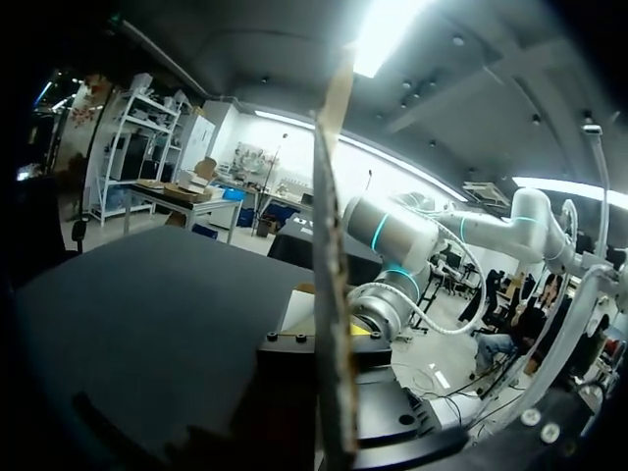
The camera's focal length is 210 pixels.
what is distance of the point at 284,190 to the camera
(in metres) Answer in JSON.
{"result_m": 4.46}
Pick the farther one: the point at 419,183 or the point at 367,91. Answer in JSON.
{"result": "point at 419,183"}
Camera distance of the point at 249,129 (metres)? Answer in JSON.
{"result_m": 4.15}
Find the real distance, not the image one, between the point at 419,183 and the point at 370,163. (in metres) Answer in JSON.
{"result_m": 1.48}
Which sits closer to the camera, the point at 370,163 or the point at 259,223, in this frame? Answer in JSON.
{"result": "point at 259,223"}
